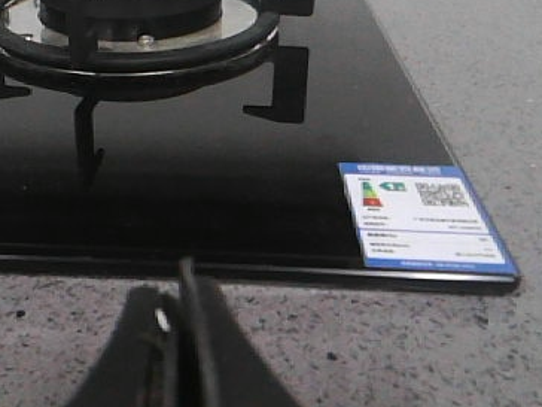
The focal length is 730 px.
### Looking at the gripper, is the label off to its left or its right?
Right.

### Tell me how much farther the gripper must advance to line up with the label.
Roughly 0.131 meters.

